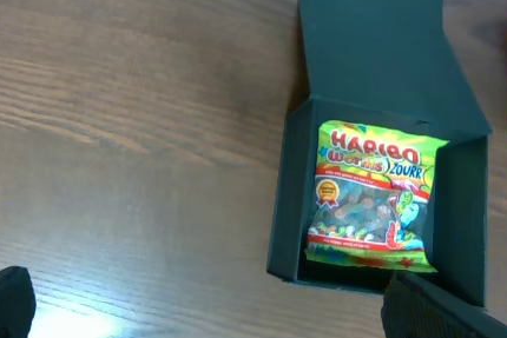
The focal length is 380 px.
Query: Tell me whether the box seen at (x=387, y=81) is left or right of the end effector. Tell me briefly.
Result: Right, judging by the image.
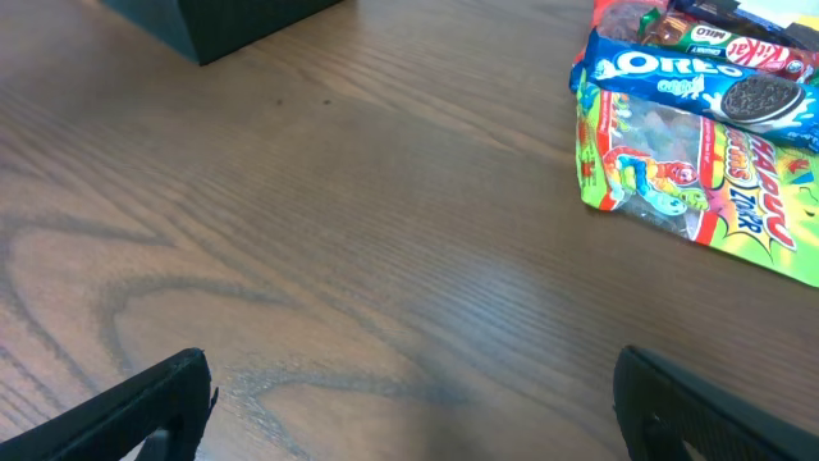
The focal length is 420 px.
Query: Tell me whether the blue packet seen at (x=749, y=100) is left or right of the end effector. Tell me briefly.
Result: Right, judging by the image.
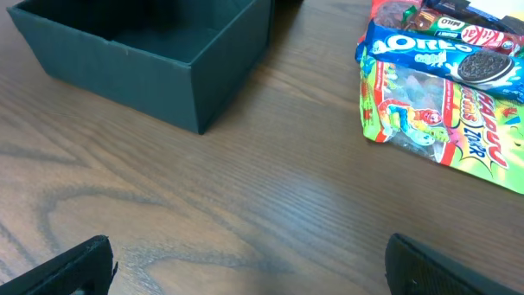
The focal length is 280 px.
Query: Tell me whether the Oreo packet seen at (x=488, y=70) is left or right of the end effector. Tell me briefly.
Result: Right, judging by the image.
